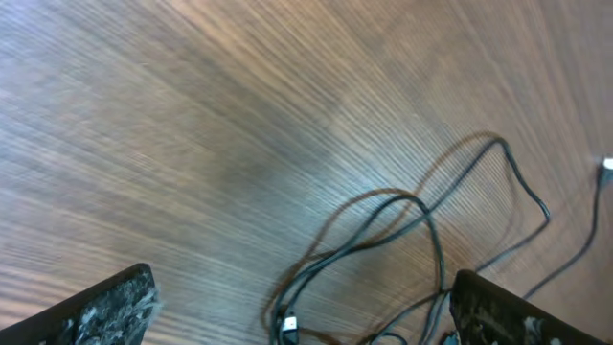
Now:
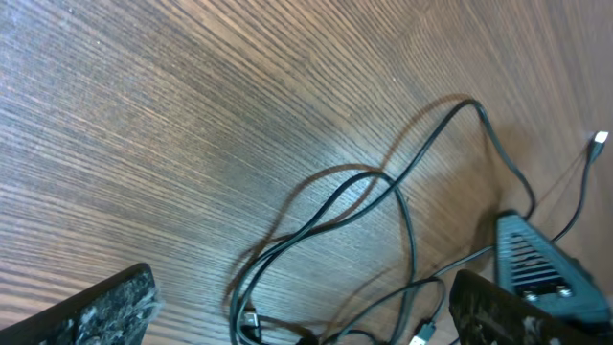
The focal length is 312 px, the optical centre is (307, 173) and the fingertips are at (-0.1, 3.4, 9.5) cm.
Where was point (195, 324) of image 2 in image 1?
[227, 339]
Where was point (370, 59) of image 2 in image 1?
[395, 98]
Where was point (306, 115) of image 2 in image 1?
[337, 149]
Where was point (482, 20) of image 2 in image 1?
[496, 62]
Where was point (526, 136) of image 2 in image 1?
[535, 162]
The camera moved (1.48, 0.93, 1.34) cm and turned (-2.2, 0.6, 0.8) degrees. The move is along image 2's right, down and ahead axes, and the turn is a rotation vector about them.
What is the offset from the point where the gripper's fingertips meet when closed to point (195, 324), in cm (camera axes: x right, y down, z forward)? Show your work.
In image 1: (227, 339)
Lens distortion: small
With the camera's turn undone = (227, 339) rotated by (2.2, -0.6, -0.8) degrees = (227, 325)
Shift in x = 227 - 195 = 32 px
Pixels from centre = 227 - 307 = -80 px
Depth = (focal length * move right - pixels from centre * move ahead) / shift = (312 * 1.48 - (-80) * 1.34) / 32 = (461.76 - (-107.2)) / 32 = 568.96 / 32 = 17.8 cm
Right of the camera = (x - centre x) * depth / focal length = (195 - 307) * 17.8 / 312 = -6.4 cm
Down from the camera = (y - centre y) * depth / focal length = (324 - 173) * 17.8 / 312 = 8.6 cm
From the fingertips = (right, down, depth) - fingertips = (-6.4, 8.6, 17.8) - (-0.1, 3.4, 9.5) = (-6.3, 5.2, 8.3) cm
Would the fingertips close on that exact spot? no
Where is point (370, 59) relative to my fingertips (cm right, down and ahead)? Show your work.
In image 1: (395, 98)
Lens distortion: small
With the camera's turn undone = (395, 98) rotated by (2.2, -0.6, -0.8) degrees = (391, 84)
Shift in y = 84 - 59 = 25 px
Pixels from centre = 84 - 173 = -89 px
Depth = (focal length * move down - pixels from centre * move ahead) / shift = (312 * 0.93 - (-89) * 1.34) / 25 = (290.16 - (-119.26)) / 25 = 409.42 / 25 = 16.4 cm
Right of the camera = (x - centre x) * depth / focal length = (370 - 307) * 16.4 / 312 = 3.3 cm
Down from the camera = (y - centre y) * depth / focal length = (59 - 173) * 16.4 / 312 = -6.0 cm
From the fingertips = (right, down, depth) - fingertips = (3.3, -6.0, 16.4) - (-0.1, 3.4, 9.5) = (3.4, -9.4, 6.9) cm
Would the fingertips close on that exact spot? no
